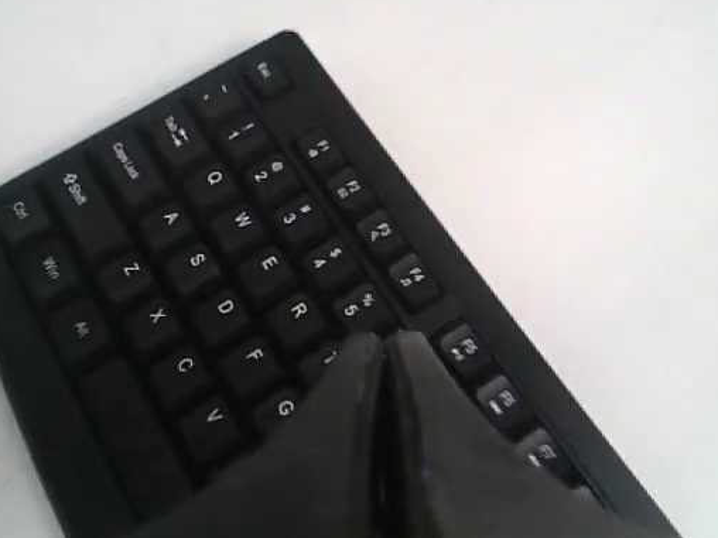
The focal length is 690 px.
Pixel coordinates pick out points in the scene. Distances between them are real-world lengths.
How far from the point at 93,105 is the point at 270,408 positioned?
0.141 m

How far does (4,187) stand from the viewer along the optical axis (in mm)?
246

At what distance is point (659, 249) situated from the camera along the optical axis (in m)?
0.243

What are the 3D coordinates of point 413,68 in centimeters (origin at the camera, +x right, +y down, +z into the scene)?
(2.2, -8.0, 27.3)

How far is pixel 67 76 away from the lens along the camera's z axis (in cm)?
27.4

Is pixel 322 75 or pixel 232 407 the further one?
pixel 322 75

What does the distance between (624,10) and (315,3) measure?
12.6 cm

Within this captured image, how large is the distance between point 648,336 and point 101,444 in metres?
0.177

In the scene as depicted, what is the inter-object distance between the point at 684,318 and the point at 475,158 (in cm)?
9.1

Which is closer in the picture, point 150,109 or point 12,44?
point 150,109

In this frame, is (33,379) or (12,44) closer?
(33,379)

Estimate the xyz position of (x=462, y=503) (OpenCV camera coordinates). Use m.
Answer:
(0.010, 0.022, 0.066)

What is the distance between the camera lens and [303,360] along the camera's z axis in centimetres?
21.9

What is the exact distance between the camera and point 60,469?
21.9 cm

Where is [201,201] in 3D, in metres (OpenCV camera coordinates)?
(-0.053, -0.023, 0.237)

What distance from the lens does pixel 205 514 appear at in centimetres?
6.4

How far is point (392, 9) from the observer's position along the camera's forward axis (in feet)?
0.927

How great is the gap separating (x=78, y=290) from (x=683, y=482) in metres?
0.199

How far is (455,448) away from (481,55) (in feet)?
0.738

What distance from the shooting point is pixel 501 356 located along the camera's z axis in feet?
0.716

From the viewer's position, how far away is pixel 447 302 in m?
0.225

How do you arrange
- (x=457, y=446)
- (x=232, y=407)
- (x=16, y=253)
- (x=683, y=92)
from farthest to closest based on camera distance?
(x=683, y=92) > (x=16, y=253) > (x=232, y=407) > (x=457, y=446)

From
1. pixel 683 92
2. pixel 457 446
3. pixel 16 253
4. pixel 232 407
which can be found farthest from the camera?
pixel 683 92
